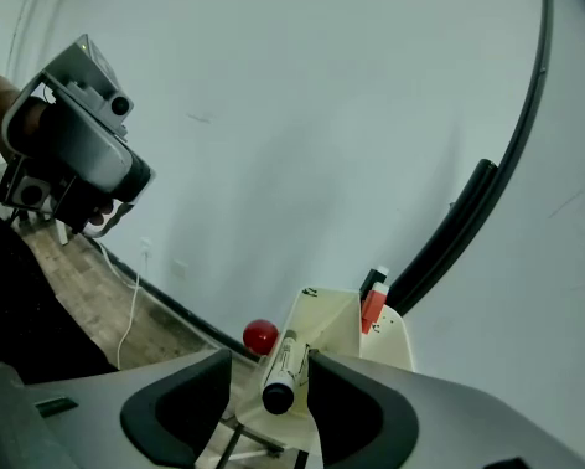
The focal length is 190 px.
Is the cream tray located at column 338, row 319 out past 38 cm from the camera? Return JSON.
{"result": false}

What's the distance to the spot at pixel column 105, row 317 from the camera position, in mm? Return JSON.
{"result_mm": 612}

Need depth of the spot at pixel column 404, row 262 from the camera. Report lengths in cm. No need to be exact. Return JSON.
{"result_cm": 57}

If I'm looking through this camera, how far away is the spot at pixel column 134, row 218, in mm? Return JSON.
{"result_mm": 708}

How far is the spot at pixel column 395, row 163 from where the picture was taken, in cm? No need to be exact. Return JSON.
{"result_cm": 49}

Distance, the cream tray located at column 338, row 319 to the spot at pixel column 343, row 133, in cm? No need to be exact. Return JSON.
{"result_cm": 49}

